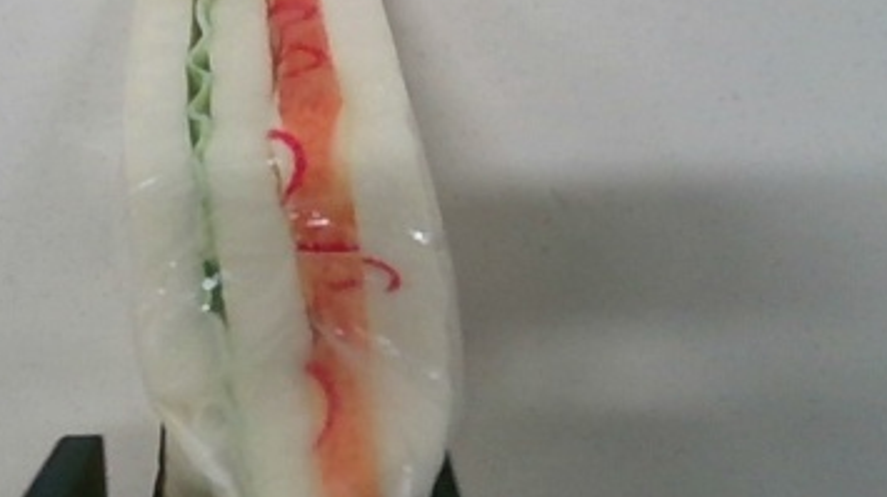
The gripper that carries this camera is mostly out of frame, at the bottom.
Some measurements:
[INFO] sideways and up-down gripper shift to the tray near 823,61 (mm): 117 right; 68 up
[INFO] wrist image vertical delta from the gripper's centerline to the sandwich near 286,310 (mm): 36 up
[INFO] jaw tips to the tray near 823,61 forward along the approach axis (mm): 53
